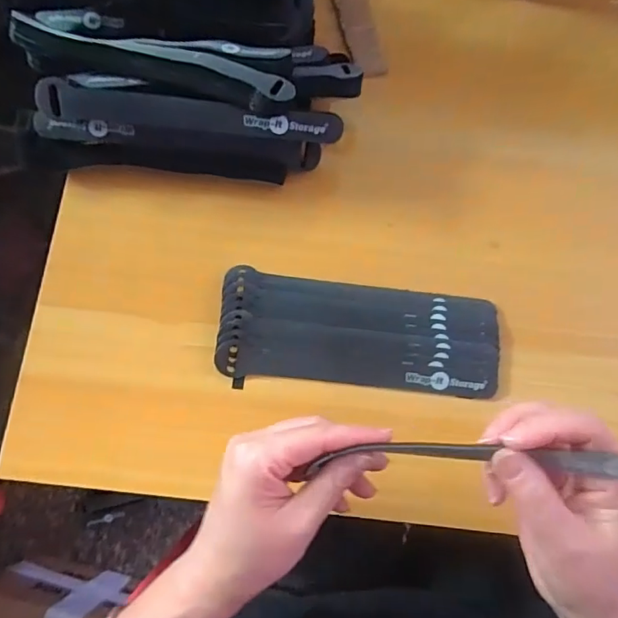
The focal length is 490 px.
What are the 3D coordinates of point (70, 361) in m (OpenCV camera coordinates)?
(-0.183, 0.040, 0.389)

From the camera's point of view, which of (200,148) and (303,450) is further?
(200,148)

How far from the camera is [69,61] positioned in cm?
36.5

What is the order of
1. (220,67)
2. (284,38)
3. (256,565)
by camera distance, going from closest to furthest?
(256,565)
(220,67)
(284,38)

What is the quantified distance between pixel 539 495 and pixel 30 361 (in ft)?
1.14

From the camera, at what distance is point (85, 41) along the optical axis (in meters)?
0.35

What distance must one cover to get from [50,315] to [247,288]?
151 millimetres

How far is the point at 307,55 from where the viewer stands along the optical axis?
1.240ft

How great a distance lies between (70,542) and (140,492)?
54.9 centimetres

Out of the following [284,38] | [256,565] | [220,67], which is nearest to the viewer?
[256,565]

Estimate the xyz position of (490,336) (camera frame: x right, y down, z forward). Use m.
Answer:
(0.132, 0.020, 0.352)

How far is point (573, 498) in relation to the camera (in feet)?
0.76

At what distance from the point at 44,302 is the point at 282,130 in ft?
0.72

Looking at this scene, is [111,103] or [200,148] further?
[200,148]

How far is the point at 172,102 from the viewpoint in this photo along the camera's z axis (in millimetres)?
355

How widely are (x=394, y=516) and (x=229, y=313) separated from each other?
0.598 feet

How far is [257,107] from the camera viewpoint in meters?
0.34

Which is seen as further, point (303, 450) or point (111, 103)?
point (111, 103)

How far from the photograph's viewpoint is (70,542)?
0.82 meters

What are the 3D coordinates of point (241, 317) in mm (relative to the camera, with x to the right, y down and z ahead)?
(-47, 6, 354)

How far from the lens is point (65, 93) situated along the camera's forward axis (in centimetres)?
34.2

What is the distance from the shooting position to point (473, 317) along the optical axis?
35.7 cm

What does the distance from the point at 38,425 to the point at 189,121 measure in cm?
24.7
